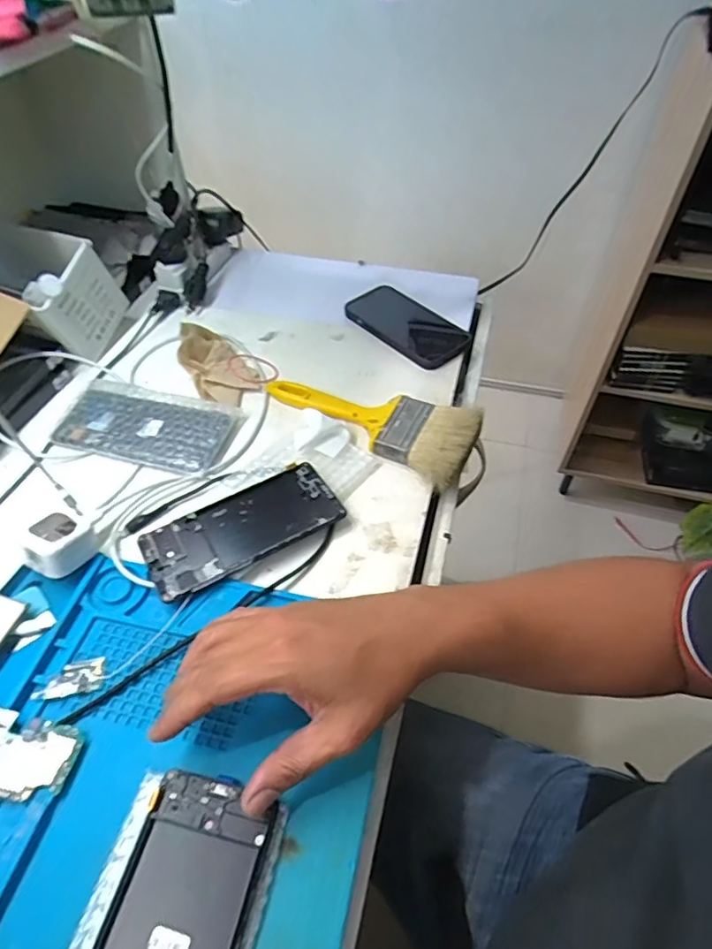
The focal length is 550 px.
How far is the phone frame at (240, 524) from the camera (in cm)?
46.4
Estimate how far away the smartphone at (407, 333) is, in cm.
65.2
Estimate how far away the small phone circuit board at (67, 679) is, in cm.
38.7
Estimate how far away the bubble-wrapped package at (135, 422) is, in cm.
54.9
